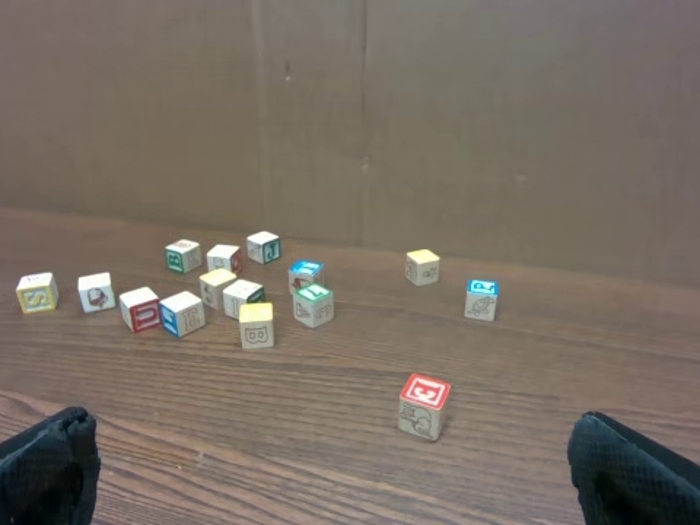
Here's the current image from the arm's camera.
**Camera distance of the pale wooden cube at pixel 425,394 in meters? Number only.**
0.333

**The pale wooden cube at pixel 425,394, relative to the gripper: left side or right side?**
right

